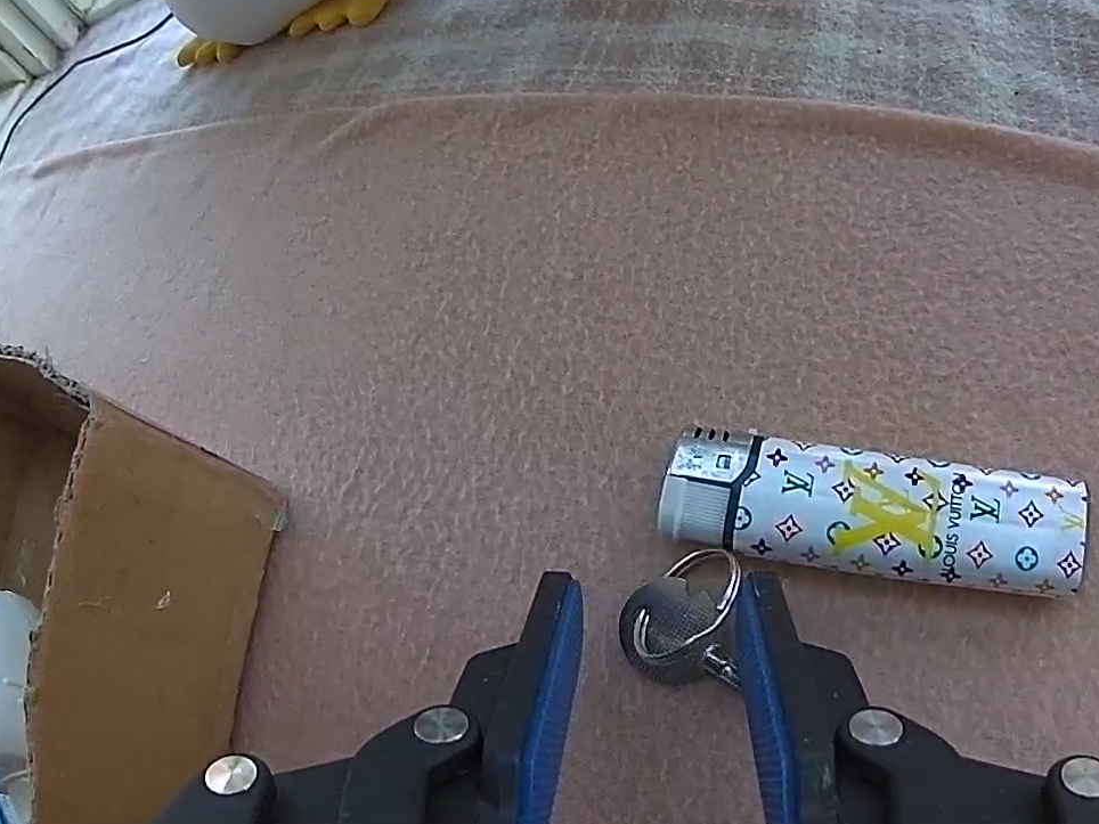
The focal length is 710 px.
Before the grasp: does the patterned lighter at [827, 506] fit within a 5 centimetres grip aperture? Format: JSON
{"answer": true}
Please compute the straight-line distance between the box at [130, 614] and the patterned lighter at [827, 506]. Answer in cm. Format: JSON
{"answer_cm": 14.1}
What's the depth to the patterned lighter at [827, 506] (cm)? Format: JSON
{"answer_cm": 12.3}
